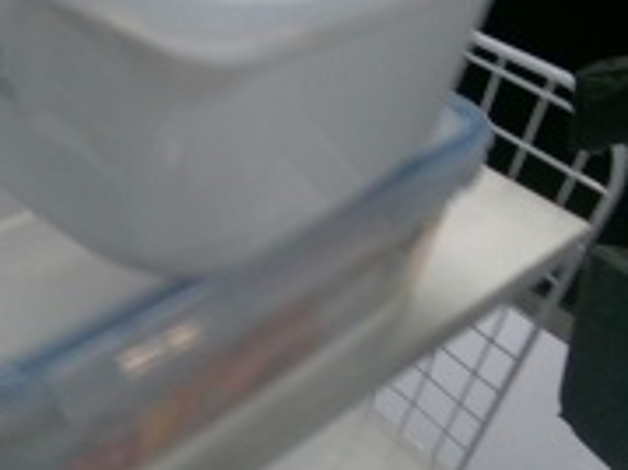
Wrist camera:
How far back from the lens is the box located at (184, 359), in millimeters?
166 millimeters.
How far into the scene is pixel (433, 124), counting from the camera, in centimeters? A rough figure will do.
22 centimeters.
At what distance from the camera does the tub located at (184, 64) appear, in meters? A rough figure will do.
0.13 meters.
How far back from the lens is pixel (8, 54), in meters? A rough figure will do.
0.15 meters.
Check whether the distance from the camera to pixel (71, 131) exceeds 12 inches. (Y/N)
N.
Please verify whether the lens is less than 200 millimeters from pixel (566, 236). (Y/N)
N.
